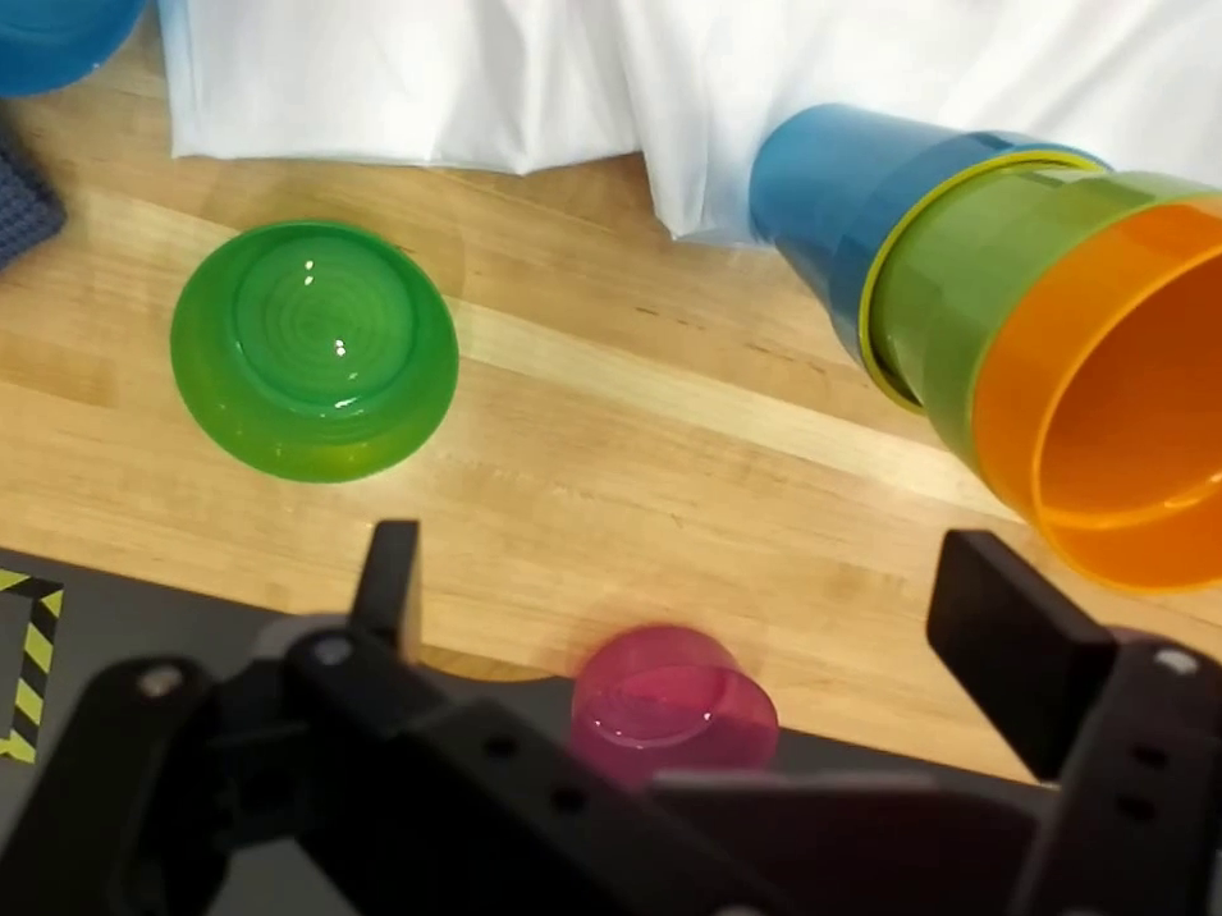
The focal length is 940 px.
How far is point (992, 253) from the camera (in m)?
0.231
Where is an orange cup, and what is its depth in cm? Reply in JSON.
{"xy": [1149, 426], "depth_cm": 25.5}
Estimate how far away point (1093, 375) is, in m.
0.267
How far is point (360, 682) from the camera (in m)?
0.107
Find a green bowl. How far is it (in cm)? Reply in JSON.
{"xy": [312, 340], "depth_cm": 43.8}
